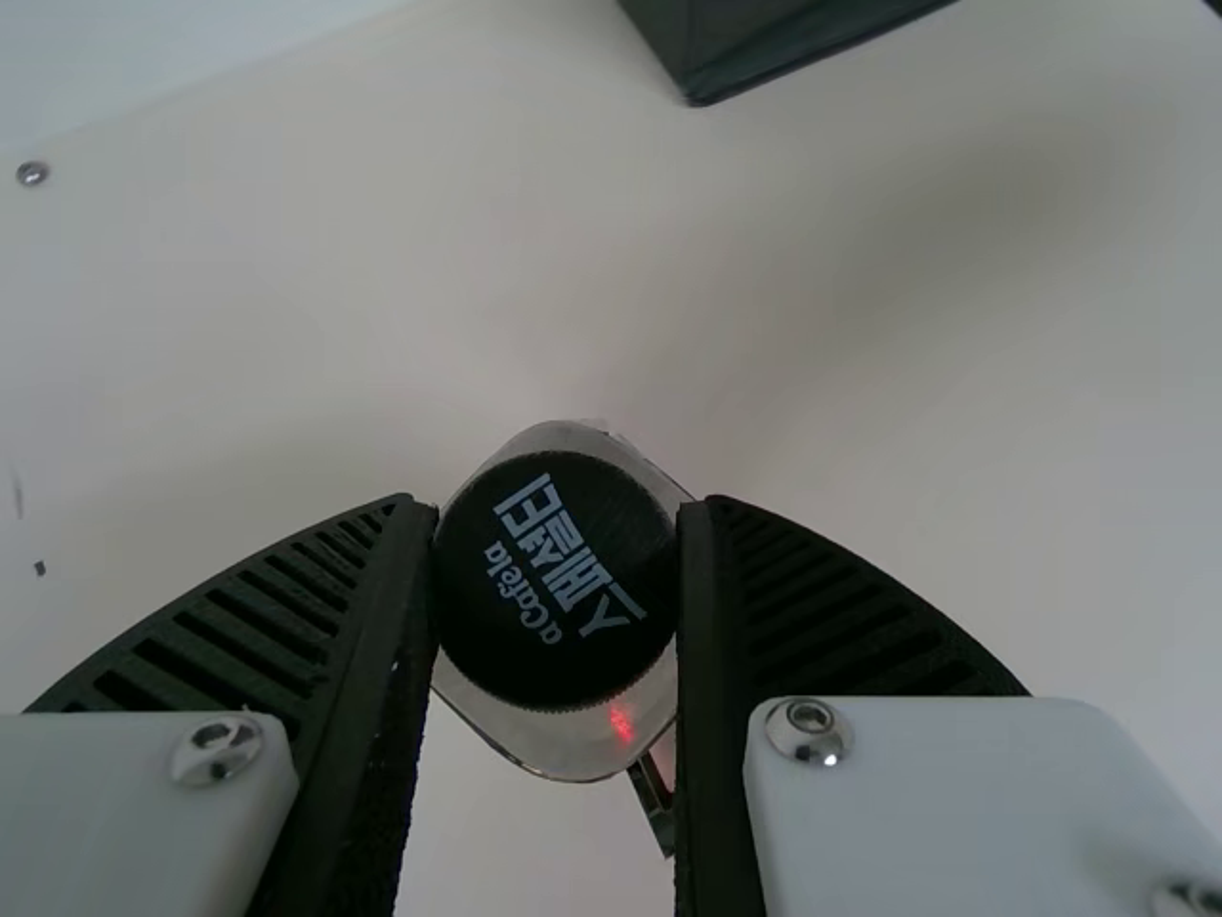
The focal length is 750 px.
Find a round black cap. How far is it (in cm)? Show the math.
Position in the image: (554, 549)
Opposite edges: (555, 453), (555, 709)
Apparent size = 709 − 453 = 256 px
Actual size ≈ 4.0 cm
Depth = focal length × actual size / apparent size = 750 × 4.0 / 256 = 11.7 cm
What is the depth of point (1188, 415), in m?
0.32
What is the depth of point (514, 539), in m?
0.11
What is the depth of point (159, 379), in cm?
33.9
